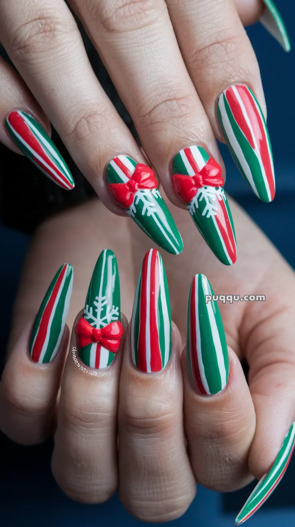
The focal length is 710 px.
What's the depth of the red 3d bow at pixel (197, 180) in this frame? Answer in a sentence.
From the viewpoint of this photo, the red 3d bow at pixel (197, 180) is 172 mm away.
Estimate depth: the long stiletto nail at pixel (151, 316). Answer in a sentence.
As far as I can tell, the long stiletto nail at pixel (151, 316) is 174 mm from the camera.
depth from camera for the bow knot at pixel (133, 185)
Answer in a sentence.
In this image, the depth of the bow knot at pixel (133, 185) is roughly 174 mm.
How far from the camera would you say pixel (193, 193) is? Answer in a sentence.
Measured from the camera, pixel (193, 193) is 172 mm away.
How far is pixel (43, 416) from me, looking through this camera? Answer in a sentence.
Relative to the camera, pixel (43, 416) sits at a depth of 195 mm.
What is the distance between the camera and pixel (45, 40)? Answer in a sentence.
The camera depth at pixel (45, 40) is 182 mm.
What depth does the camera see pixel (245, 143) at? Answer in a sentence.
The range from the camera to pixel (245, 143) is 177 mm.
